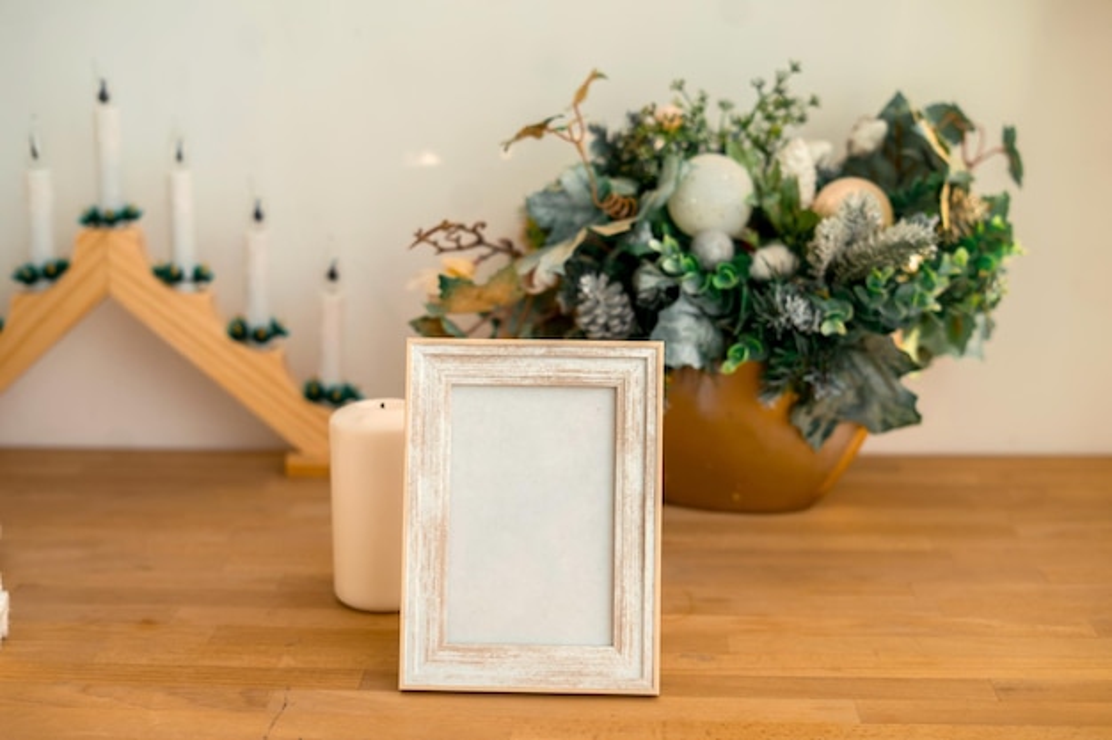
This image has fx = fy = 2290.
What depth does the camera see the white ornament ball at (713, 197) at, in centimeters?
166.2 centimeters
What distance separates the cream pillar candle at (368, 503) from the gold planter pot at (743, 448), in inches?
13.0 inches
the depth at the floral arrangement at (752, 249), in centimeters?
169.5 centimeters
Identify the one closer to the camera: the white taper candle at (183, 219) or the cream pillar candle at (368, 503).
the cream pillar candle
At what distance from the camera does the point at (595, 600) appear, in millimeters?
1410 millimeters
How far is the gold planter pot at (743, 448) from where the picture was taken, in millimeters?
1703 millimeters
